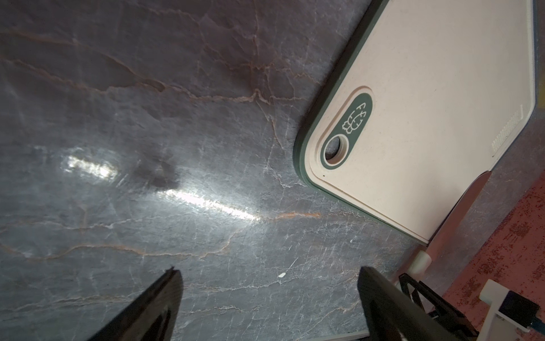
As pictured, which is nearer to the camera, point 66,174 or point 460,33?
point 66,174

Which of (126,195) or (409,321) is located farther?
(126,195)

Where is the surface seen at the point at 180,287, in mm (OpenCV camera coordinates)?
(-46, 56, 97)

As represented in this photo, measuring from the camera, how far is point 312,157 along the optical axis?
159 millimetres

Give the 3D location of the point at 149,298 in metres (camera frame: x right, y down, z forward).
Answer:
(-0.046, 0.046, 0.072)

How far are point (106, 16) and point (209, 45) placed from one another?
1.78 inches

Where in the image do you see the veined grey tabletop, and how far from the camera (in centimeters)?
(148, 118), 10.8 centimeters

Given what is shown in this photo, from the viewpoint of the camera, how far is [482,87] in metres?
0.231

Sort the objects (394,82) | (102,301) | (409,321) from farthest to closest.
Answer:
1. (394,82)
2. (102,301)
3. (409,321)

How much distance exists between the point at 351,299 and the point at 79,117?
39.4 cm

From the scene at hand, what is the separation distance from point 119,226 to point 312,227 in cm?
16.6

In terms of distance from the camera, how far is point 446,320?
280 millimetres

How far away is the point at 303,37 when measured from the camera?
127mm

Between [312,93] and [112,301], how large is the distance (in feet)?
0.681

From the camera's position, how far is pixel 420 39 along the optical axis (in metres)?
0.161

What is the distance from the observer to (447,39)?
17.4 cm

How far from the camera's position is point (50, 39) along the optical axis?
0.083 metres

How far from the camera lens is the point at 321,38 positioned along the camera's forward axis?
132 millimetres
